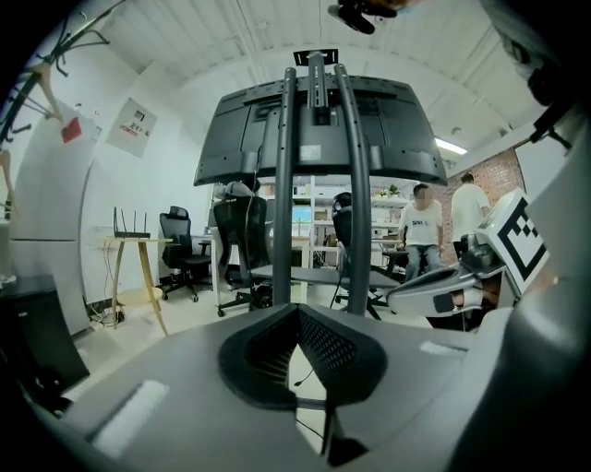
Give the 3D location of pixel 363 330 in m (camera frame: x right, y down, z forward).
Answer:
(0.036, 0.050, 0.060)

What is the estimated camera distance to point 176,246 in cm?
130.7

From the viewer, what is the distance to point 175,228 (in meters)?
1.559

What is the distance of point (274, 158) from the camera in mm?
467

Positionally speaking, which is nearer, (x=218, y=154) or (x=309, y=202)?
(x=218, y=154)

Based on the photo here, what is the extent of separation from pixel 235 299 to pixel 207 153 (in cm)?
149.3

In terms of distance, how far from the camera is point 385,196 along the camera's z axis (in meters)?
2.095

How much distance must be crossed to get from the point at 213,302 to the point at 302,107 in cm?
180.0

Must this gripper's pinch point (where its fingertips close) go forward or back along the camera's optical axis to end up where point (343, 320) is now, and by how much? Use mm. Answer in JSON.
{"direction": "back", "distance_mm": 36}

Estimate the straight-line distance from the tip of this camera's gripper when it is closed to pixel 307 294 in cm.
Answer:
178.3

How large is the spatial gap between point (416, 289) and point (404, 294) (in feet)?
0.046

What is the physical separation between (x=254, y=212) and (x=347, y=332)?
40.47 inches

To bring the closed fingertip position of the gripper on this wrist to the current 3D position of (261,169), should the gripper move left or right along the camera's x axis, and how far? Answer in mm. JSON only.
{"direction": "left", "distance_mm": 129}

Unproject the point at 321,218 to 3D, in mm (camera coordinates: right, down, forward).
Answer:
(466, -288, 2323)

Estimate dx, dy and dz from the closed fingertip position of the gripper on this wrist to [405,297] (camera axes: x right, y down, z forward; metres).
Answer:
(0.109, 0.012, 0.006)

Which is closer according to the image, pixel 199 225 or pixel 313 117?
pixel 313 117

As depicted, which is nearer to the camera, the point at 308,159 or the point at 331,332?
the point at 331,332

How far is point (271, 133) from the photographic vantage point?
18.94 inches

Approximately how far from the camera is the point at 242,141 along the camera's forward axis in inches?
21.07

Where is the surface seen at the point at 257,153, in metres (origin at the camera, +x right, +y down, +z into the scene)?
(-0.150, -0.333, 0.504)

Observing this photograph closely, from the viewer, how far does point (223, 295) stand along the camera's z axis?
1.555 m

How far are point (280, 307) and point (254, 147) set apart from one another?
617 mm

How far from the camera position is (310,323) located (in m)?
0.087

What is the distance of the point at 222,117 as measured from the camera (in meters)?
0.584

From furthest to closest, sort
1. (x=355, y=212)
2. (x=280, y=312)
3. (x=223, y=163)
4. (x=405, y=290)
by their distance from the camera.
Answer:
(x=223, y=163) > (x=355, y=212) > (x=405, y=290) > (x=280, y=312)

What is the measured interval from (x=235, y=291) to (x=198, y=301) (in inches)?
20.16

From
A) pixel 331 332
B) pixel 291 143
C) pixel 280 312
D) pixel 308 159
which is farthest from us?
pixel 308 159
